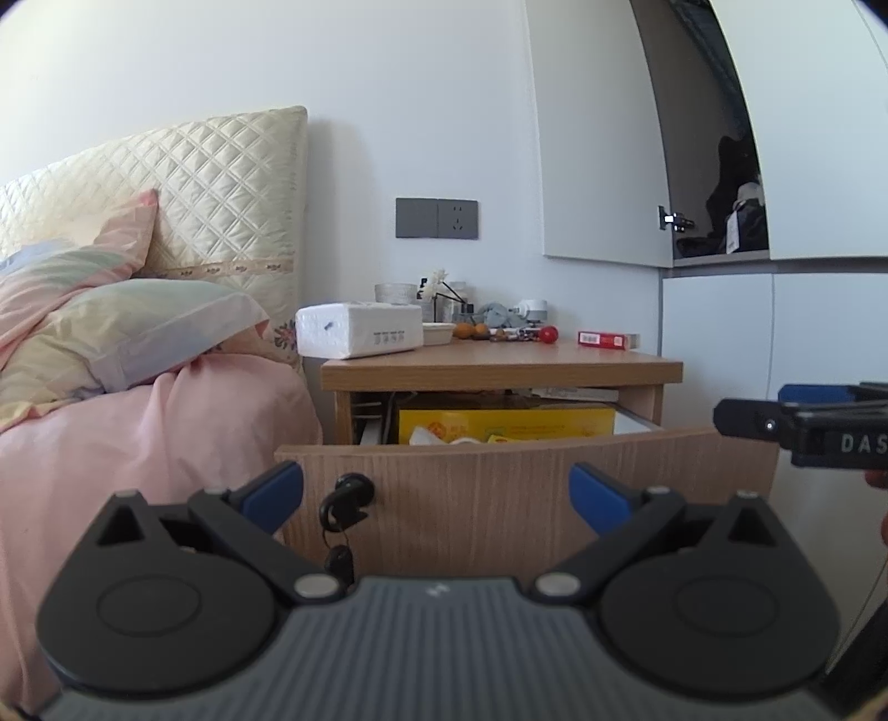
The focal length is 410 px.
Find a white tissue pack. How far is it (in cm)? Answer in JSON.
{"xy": [337, 331], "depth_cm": 42.1}
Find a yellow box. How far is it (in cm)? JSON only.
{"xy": [531, 421], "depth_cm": 46.5}
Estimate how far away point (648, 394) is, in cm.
43.8
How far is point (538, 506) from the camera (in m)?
0.241
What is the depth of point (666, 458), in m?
0.246
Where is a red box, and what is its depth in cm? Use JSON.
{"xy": [621, 341], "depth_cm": 54.9}
